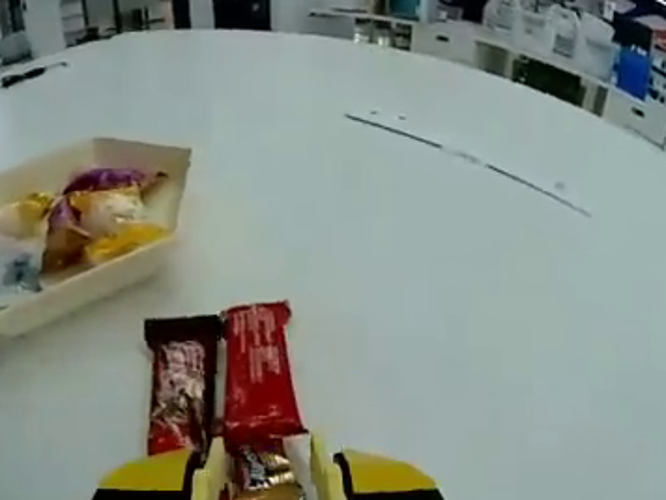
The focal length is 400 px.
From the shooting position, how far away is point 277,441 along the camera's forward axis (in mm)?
137

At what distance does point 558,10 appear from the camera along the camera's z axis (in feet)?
13.31

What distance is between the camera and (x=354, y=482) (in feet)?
0.27

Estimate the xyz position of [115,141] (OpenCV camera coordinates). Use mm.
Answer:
(-186, -100, 300)

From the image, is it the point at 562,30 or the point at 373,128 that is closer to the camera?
the point at 373,128

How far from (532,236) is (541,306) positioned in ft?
0.27

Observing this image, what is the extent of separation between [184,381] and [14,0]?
6.87 meters

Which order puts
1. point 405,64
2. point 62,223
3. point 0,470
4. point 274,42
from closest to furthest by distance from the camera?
point 0,470 < point 62,223 < point 405,64 < point 274,42

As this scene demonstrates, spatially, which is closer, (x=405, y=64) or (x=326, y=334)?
(x=326, y=334)

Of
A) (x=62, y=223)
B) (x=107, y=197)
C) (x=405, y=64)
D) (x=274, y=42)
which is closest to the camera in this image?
(x=62, y=223)

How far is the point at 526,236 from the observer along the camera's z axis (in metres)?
0.29

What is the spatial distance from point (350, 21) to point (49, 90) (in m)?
3.05

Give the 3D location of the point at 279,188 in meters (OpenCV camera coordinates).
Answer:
(-0.041, -0.049, 0.310)

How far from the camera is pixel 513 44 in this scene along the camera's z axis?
1.86 meters

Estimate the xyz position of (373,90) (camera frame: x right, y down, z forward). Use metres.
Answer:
(0.067, -0.244, 0.575)

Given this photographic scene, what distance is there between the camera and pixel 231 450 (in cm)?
13.1

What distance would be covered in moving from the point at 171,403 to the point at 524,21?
238.3cm

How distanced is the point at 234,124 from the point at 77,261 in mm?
265

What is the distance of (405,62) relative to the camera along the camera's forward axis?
0.81 meters

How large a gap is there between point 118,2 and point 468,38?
5636 mm

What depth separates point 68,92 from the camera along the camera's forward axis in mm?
602

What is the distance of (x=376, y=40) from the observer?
328.7 cm

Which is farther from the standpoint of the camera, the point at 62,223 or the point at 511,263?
the point at 511,263
